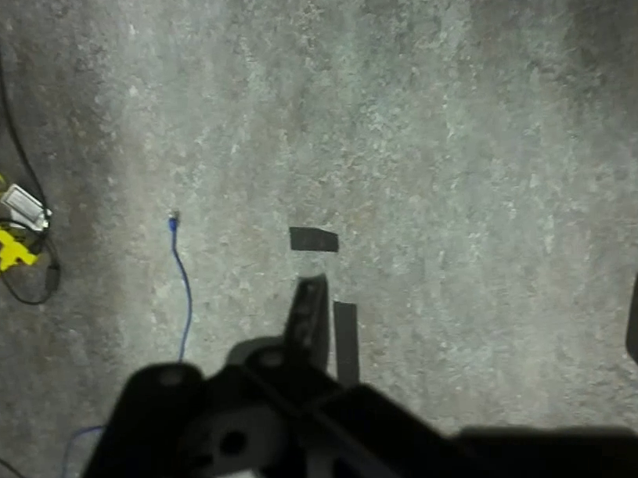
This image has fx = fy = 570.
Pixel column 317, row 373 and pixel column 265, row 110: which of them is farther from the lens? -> pixel column 265, row 110
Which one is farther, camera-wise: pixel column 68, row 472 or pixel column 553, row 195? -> pixel column 68, row 472
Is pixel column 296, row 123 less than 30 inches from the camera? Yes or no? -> no
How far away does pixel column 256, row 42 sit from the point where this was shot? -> about 41 inches
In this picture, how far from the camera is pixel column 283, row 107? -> about 42 inches
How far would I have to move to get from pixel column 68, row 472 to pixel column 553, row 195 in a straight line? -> about 56 inches
